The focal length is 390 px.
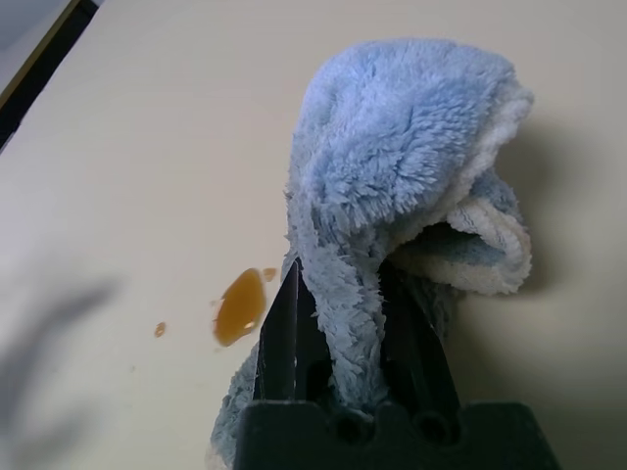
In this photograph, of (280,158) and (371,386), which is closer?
(371,386)

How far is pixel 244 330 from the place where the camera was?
17.0 centimetres

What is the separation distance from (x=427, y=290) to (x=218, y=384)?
100mm

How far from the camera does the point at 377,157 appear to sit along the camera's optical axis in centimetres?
8.7

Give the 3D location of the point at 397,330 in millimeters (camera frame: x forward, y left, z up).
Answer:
(85, -20, -21)

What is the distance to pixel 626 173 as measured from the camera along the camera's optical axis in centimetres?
11.2

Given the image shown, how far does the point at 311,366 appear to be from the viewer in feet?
0.249

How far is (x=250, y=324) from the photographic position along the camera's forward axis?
6.67 inches

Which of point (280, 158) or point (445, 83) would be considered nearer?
point (445, 83)

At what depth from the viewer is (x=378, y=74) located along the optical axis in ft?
0.320

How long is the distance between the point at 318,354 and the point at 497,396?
0.064 meters

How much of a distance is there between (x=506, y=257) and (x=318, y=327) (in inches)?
2.11

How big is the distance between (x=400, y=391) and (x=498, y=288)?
0.056 meters

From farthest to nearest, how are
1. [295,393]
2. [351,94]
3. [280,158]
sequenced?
[280,158] > [351,94] > [295,393]

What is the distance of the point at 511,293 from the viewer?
117 mm

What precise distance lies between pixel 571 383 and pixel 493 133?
69 mm

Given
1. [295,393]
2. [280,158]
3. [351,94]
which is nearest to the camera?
[295,393]

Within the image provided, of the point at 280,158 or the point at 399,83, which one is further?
the point at 280,158

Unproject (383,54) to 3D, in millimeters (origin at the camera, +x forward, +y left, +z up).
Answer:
(101, -20, 47)

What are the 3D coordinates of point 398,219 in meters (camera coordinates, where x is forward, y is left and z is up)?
(0.093, -0.022, 0.004)

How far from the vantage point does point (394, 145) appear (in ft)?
0.284

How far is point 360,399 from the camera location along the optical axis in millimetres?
76

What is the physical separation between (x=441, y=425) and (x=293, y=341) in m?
0.033
